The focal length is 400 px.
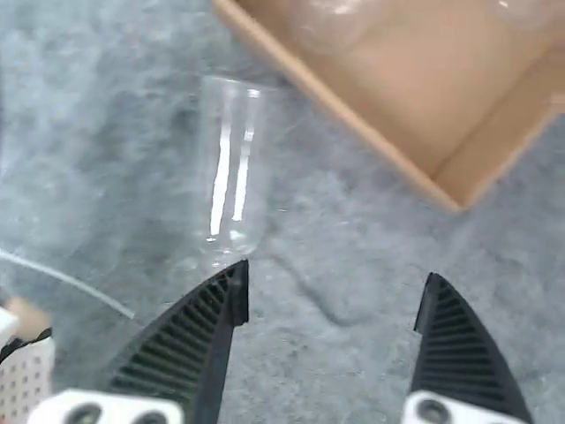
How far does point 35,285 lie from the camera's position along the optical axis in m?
0.258

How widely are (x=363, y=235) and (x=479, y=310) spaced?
9.1cm

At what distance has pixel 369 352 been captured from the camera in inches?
10.36

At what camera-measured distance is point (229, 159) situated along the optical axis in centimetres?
24.0

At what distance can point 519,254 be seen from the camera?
0.817ft

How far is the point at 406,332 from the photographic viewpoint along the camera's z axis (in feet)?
0.852

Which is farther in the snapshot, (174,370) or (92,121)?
(92,121)

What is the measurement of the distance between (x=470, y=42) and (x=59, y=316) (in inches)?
11.90

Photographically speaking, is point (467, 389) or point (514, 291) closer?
point (467, 389)

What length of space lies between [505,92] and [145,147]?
0.701 ft

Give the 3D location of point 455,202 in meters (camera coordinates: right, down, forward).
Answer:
(0.082, -0.005, 0.198)

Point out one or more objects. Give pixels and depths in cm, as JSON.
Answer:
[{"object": "tube", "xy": [62, 278], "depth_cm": 25.6}]

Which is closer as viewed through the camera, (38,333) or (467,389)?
(467,389)

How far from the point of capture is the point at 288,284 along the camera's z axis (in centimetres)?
25.4

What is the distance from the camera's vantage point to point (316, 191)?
24.2 cm

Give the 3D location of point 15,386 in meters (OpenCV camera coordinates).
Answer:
(-0.172, 0.108, 0.247)

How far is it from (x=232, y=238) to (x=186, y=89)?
0.306 ft

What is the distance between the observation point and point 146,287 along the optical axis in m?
0.256
